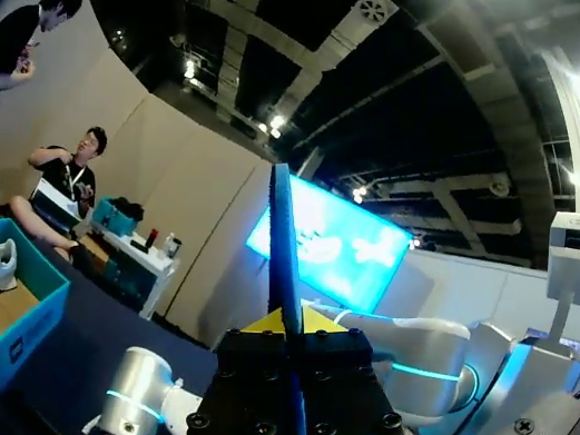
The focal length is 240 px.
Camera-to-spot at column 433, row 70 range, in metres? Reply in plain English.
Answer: Somewhere near 2.72 meters.
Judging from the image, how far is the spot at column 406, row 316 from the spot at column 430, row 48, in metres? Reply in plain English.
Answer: 3.81 meters or so.
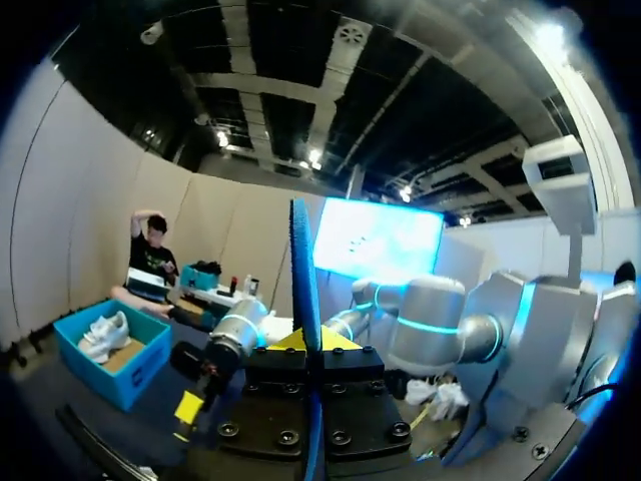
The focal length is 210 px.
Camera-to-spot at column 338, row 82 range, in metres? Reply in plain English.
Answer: Somewhere near 3.22 meters.
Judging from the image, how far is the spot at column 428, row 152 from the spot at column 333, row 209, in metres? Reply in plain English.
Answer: 4.25 meters or so.
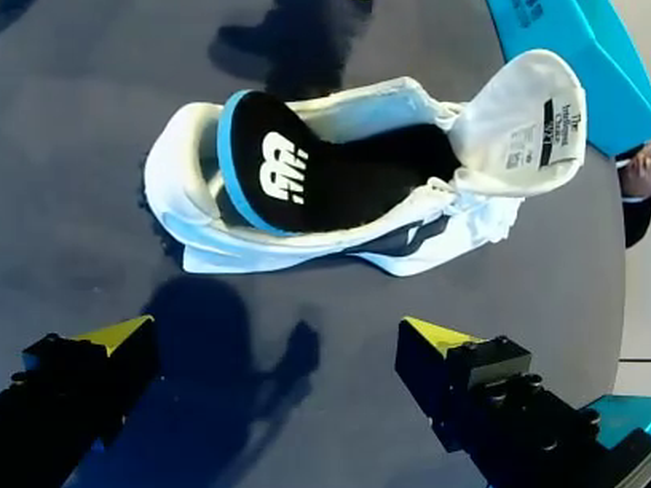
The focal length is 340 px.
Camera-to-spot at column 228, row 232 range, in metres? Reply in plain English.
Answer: Somewhere near 0.14 meters.
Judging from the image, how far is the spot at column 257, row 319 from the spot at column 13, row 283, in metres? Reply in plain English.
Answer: 0.19 meters or so.
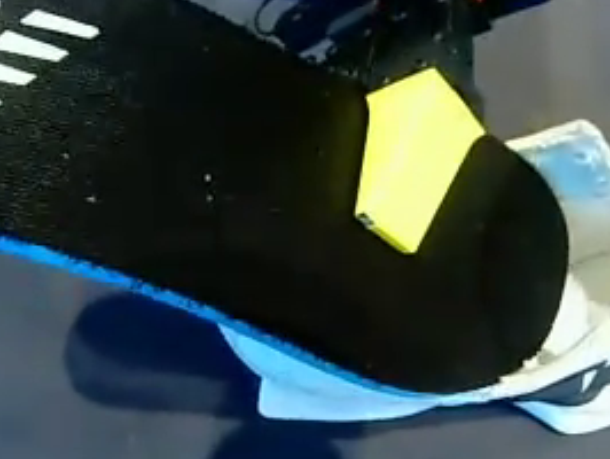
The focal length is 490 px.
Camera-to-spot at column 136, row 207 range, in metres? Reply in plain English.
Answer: Somewhere near 0.07 meters.
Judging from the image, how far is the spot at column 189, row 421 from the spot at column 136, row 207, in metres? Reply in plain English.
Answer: 0.17 meters or so.
